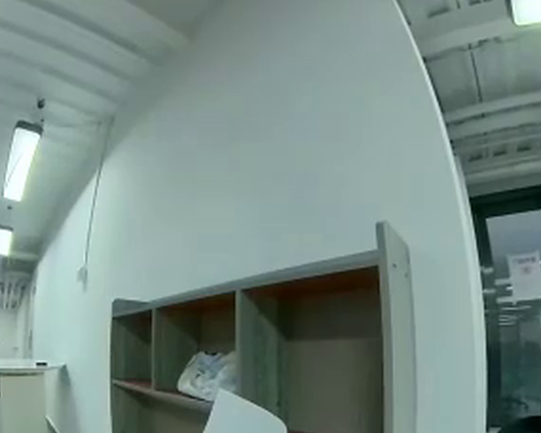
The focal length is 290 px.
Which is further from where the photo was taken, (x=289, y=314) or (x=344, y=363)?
(x=289, y=314)

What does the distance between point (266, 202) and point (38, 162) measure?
292.9 centimetres

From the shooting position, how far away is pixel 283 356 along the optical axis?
0.504 metres

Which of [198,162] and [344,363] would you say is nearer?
[344,363]

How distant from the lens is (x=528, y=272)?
2110mm

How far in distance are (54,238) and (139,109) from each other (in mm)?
2176

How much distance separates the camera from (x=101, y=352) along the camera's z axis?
1.219 m

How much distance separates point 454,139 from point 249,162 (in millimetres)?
2081

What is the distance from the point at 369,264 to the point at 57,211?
3.818 meters

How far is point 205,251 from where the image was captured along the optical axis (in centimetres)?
81.1

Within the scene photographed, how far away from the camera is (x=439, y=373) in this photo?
0.333m

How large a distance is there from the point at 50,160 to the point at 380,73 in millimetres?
3023

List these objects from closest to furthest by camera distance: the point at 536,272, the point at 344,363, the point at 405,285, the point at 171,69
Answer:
1. the point at 405,285
2. the point at 344,363
3. the point at 171,69
4. the point at 536,272

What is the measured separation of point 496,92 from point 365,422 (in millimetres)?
2424

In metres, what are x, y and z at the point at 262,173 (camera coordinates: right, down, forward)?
(-0.019, -0.108, 0.751)

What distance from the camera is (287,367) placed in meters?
0.497

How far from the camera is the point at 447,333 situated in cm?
35.3

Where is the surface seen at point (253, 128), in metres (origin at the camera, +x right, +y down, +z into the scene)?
(-0.048, -0.251, 0.848)

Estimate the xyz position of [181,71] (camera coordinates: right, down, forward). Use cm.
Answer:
(-43.9, -74.9, 146.3)

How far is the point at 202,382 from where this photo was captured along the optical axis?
1.640ft

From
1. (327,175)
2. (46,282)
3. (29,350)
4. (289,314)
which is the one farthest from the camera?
(29,350)

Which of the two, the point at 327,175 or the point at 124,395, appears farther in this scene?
the point at 124,395

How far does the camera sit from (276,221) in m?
0.663
